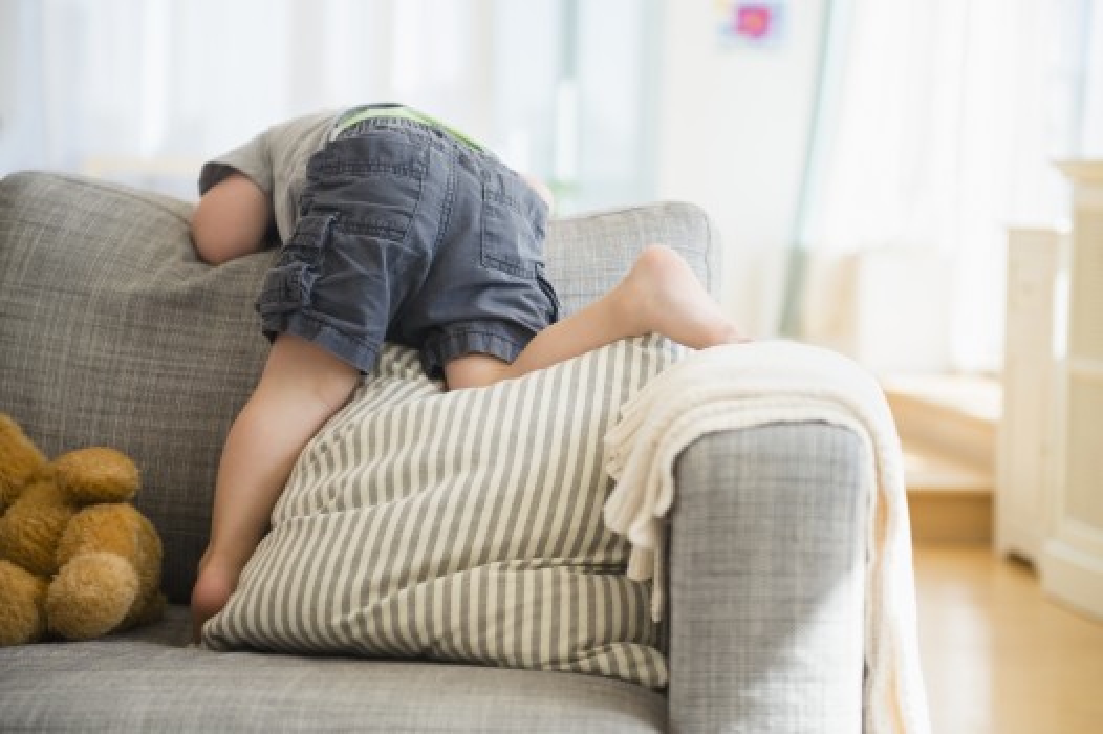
[request] How much distance separates the camera from the striped throw pillow?
(A) 15.4 feet
(B) 7.1 feet
[reply] B
